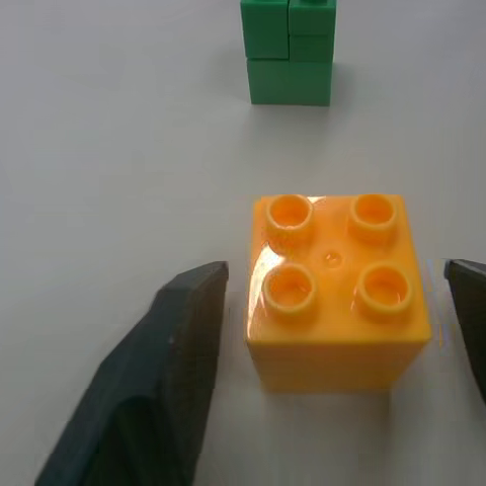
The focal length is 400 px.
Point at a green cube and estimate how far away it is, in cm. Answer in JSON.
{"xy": [263, 15], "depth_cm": 12.7}
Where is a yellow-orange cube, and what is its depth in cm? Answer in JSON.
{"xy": [337, 316], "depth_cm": 7.3}
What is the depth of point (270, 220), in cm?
8.2
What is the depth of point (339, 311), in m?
0.074
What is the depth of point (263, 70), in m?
0.143
